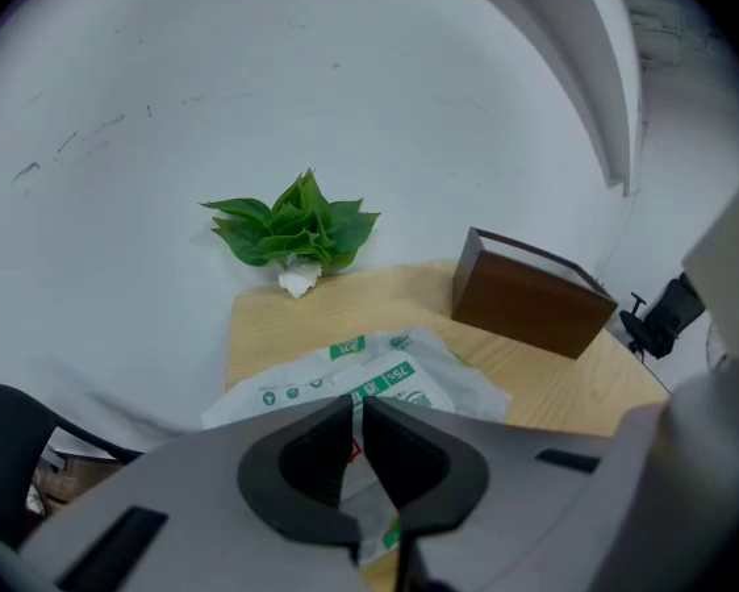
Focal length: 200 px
**Question:** From this vantage point, how far off is the point at column 459, row 346? Use mm.
**Answer:** 213 millimeters.

**Question:** Measure the straight-line distance from the point at column 442, row 272 to the point at column 459, row 346. Use mm.
**Answer:** 181 millimeters.

**Question:** nearer the camera? the point at column 445, row 242 or the point at column 322, row 330
**Answer:** The point at column 322, row 330.

**Question:** Distance, the point at column 384, row 269 to the point at column 349, row 141? Use mm.
**Answer:** 208 millimeters.

**Question:** The point at column 384, row 269 is less than 610 millimeters from camera, true?
**Answer:** Yes.

**Question:** checking depth order, the point at column 442, row 272 or the point at column 325, row 258 nearer the camera?
**Answer:** The point at column 325, row 258.

**Question:** Distance, the point at column 445, row 242 to the point at column 322, row 330? Use mm.
**Answer:** 316 millimeters.

**Question:** Tell me how far into the scene the point at column 349, row 141 sits, measured from the camera. Use mm.
**Answer:** 226 millimeters.

